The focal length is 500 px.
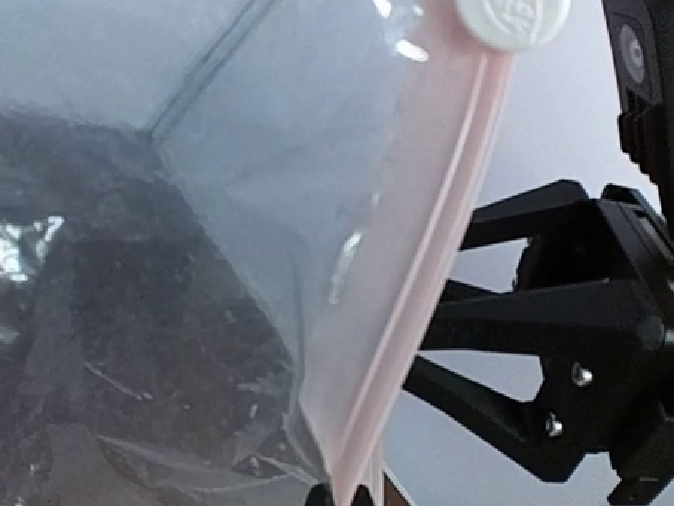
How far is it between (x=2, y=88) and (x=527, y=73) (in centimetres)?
54.2

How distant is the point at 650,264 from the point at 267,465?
0.294 m

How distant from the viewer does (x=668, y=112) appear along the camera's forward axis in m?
0.094

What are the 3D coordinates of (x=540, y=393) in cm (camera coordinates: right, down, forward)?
(6.1, 4.2, 13.7)

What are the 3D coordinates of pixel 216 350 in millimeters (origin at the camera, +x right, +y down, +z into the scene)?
(-97, 78, 389)

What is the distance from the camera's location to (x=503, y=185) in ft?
1.642

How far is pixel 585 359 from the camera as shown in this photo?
0.369 ft

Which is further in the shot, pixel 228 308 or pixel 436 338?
pixel 228 308

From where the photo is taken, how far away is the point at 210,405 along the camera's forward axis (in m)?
0.351

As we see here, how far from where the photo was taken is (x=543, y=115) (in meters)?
0.479

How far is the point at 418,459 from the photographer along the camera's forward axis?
538 mm

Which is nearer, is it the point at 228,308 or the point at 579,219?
the point at 579,219

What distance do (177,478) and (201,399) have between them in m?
0.067

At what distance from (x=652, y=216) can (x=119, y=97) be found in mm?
550

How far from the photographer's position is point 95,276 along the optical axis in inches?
14.31

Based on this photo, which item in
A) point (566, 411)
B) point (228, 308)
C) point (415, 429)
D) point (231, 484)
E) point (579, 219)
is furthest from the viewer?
point (415, 429)

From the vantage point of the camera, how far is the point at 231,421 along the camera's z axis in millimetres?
350
